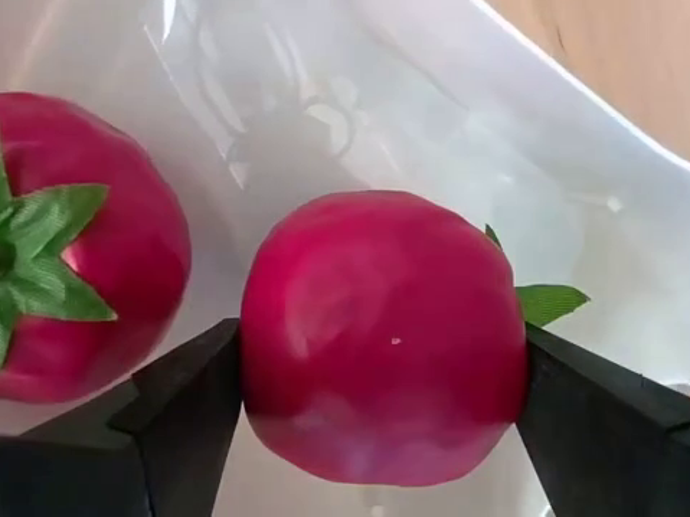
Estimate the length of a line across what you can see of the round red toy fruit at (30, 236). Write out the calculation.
Actual size ≈ 6.0 cm
Opposite edges: (30, 94), (30, 401)
Size in the image = 401 − 94 = 307 px
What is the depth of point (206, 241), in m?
0.15
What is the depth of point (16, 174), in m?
0.08
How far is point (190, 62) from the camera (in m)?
0.13
